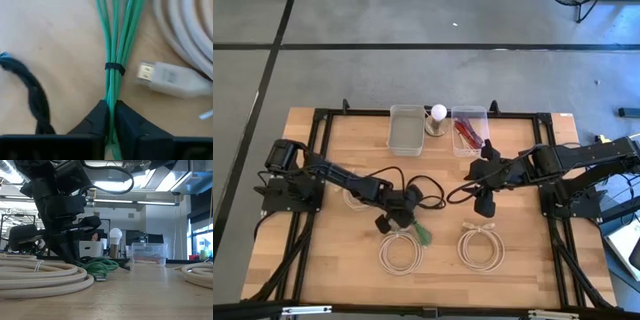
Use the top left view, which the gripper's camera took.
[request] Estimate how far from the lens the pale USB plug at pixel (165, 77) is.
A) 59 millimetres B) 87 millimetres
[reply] B
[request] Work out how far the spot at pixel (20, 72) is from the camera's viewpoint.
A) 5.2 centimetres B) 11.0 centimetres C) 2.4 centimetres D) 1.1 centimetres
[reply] B
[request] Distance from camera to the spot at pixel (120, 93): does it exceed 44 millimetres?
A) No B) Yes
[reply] B
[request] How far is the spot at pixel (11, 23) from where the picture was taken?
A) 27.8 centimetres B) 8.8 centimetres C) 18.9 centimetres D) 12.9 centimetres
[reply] D
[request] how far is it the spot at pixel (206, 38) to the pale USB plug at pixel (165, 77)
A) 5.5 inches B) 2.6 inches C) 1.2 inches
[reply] C
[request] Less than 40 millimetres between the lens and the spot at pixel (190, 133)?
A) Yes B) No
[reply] B
